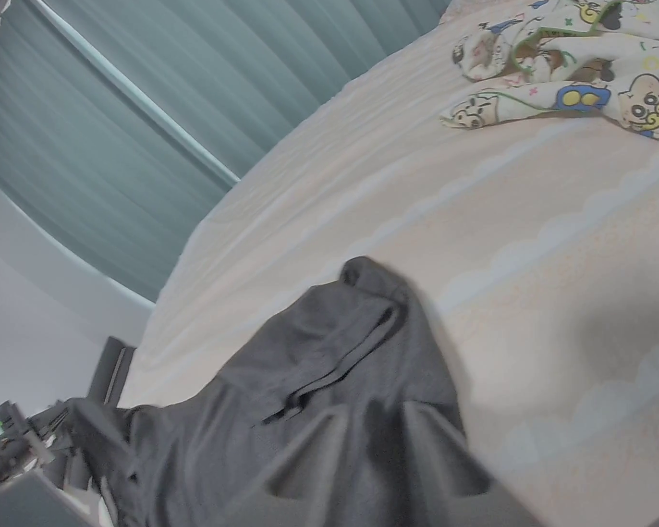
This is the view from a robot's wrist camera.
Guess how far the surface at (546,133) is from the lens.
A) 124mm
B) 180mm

A) 124mm

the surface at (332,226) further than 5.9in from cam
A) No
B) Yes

B) Yes

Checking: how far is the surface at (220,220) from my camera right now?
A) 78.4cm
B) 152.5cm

A) 78.4cm

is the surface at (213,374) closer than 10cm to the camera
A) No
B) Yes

A) No

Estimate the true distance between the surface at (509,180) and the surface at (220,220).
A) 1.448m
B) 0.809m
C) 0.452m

B) 0.809m

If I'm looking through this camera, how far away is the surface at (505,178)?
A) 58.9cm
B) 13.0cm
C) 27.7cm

B) 13.0cm

